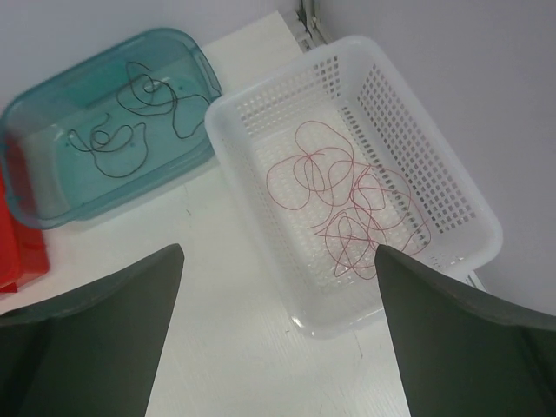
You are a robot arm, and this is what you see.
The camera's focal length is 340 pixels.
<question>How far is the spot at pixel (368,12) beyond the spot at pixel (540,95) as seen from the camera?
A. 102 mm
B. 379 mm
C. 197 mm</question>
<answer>C</answer>
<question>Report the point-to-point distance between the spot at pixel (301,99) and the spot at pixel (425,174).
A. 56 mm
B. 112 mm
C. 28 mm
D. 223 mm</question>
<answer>D</answer>
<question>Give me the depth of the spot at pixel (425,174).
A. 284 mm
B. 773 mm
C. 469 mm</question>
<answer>C</answer>
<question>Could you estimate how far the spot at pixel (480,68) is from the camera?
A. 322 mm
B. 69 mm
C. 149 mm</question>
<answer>A</answer>
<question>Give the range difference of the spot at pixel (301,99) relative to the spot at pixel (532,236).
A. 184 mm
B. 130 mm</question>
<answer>A</answer>
